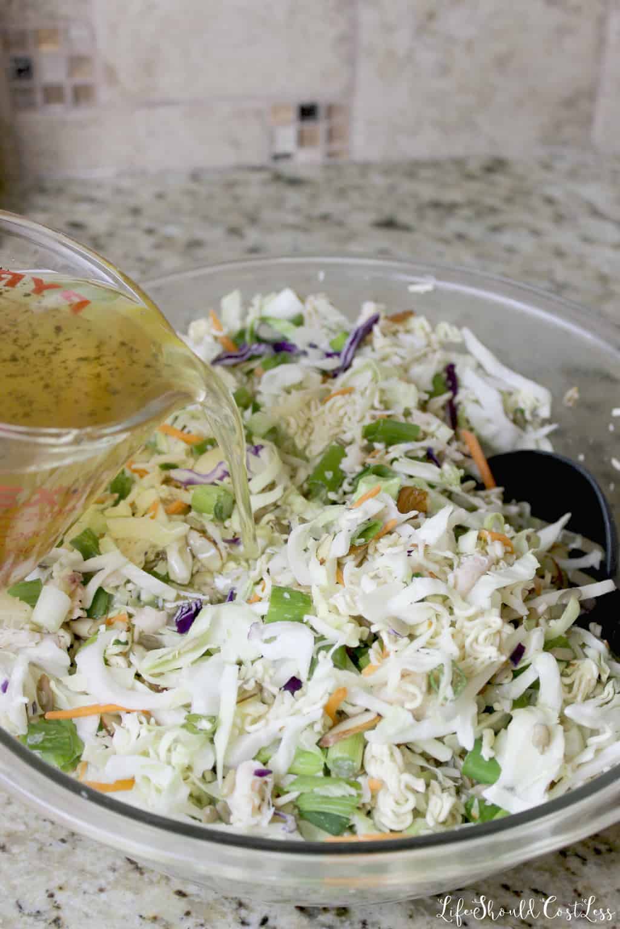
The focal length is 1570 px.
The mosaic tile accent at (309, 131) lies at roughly 98cm from the camera.
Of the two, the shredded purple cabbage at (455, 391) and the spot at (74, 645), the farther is the shredded purple cabbage at (455, 391).
